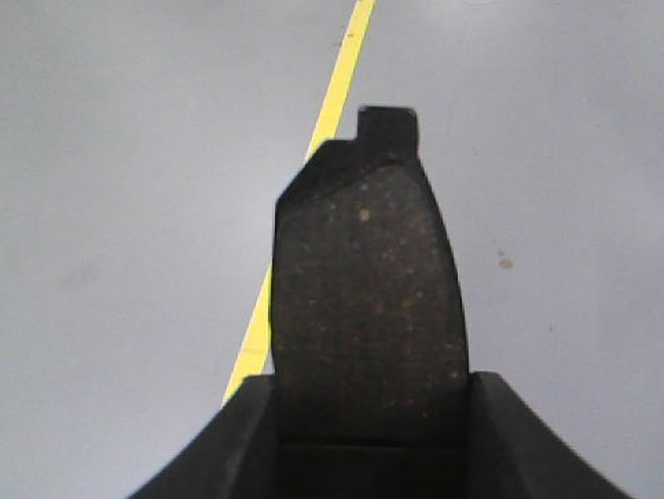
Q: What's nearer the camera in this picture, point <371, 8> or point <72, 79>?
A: point <72, 79>
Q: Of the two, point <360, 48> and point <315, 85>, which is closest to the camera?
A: point <315, 85>
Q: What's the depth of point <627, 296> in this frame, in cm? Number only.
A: 137
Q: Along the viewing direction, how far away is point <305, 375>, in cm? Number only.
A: 11
